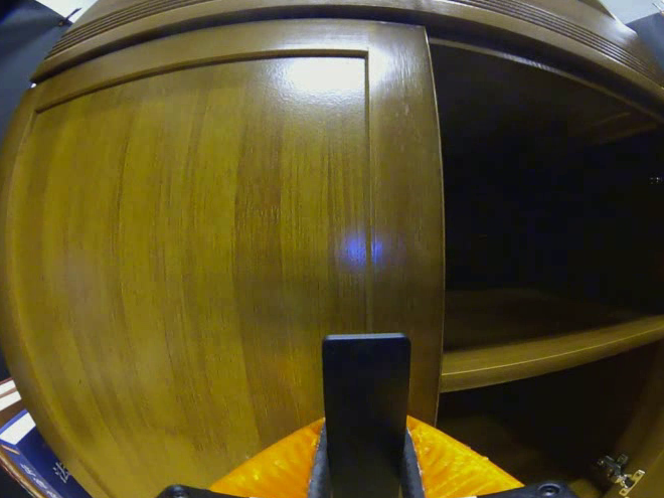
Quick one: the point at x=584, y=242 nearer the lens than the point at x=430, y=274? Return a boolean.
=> False
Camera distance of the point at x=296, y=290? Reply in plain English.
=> Measured from the camera, the point at x=296, y=290 is 0.131 m away.
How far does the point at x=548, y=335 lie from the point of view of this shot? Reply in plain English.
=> The estimated depth of the point at x=548, y=335 from the camera is 0.168 m.
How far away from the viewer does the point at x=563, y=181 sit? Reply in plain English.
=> The depth at the point at x=563, y=181 is 0.320 m.
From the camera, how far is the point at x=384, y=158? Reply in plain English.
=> From the viewpoint of this photo, the point at x=384, y=158 is 0.131 m away.
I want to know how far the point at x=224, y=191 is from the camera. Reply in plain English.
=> The point at x=224, y=191 has a depth from the camera of 0.128 m.
